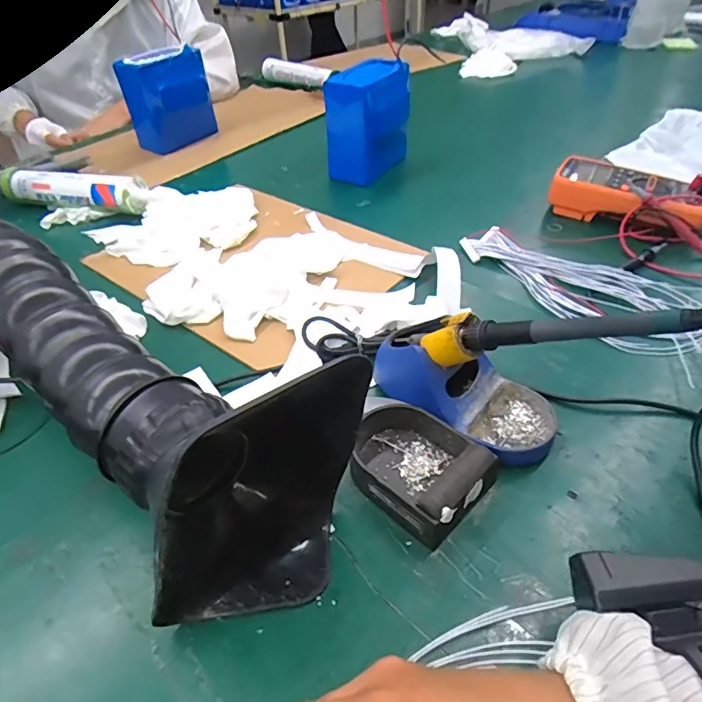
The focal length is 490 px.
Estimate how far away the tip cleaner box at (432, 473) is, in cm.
36.6
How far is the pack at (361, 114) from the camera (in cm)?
74.9
